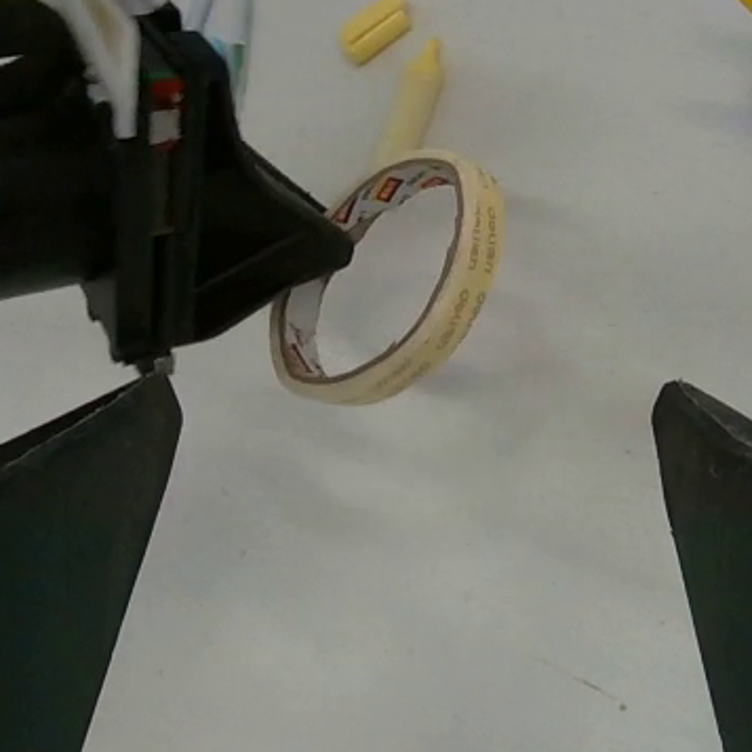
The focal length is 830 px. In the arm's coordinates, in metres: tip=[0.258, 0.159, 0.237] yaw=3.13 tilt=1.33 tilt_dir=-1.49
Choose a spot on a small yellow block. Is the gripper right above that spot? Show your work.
Small yellow block: at (371, 30)
Spot straight below the gripper: (613, 555)
Offset right in the picture ≈ -0.110 m
Offset up in the picture ≈ 0.285 m
Picture right, in the arm's axes = (cos(yaw), sin(yaw)) = (cos(3.13), sin(3.13)) = (-1.000, 0.012)
Picture up, in the arm's axes = (-sin(yaw), cos(yaw)) = (-0.012, -1.000)
Move = offset right · picture right + offset up · picture up = -0.110 · (-1.000, 0.012) + 0.285 · (-0.012, -1.000) = (0.107, -0.286) m
New position = tip + move = (0.258, 0.159) + (0.107, -0.286) = (0.365, -0.127) m
Length of the move = √(0.107² + (-0.286)²) = 0.305 m
Lined up (within 0.02 m)? 0.305 ≥ 0.02, so no
